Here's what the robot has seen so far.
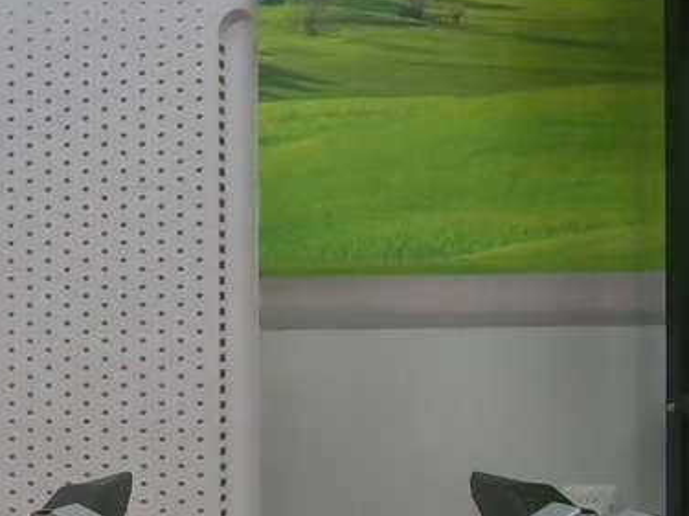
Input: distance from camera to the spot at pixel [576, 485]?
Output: 116.3 centimetres.
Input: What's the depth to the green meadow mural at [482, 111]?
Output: 119.7 centimetres.
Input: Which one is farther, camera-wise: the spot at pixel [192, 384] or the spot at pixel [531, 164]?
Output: The spot at pixel [531, 164].
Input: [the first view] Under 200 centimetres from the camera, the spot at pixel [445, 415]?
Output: Yep.
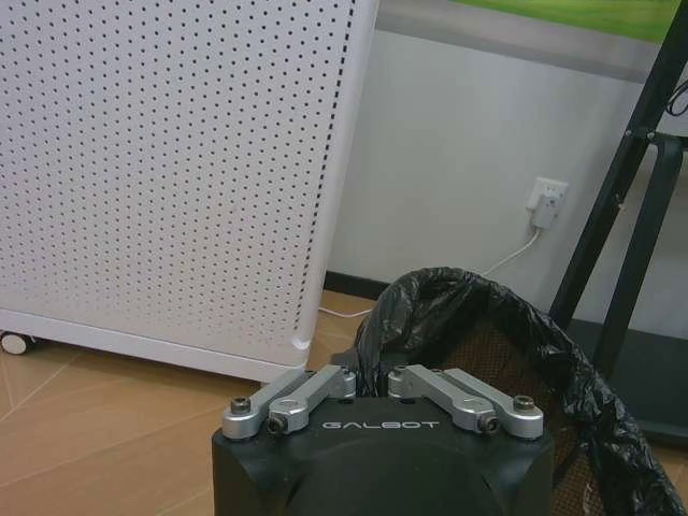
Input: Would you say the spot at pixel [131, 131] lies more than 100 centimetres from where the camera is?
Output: Nope.
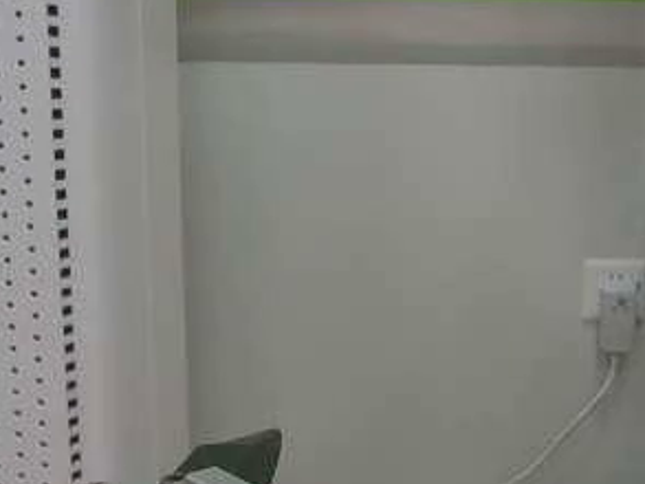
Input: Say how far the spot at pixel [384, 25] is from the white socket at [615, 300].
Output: 46.6 centimetres.
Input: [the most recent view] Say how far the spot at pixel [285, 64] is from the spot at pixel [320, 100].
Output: 6.1 centimetres.
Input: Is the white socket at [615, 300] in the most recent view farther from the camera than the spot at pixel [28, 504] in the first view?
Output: Yep.
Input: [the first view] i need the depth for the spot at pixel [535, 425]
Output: 116.3 centimetres.
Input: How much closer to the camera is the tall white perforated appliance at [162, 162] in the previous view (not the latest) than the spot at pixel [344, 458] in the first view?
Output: 54.4 centimetres.
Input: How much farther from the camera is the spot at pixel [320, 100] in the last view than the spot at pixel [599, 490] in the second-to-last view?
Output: 84.6 centimetres.
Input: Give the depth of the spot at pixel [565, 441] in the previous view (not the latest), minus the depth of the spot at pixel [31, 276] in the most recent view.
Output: -35.0 centimetres.
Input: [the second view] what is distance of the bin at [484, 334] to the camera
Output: 30.3 centimetres.
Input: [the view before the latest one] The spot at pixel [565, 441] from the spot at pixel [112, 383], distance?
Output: 71.4 centimetres.
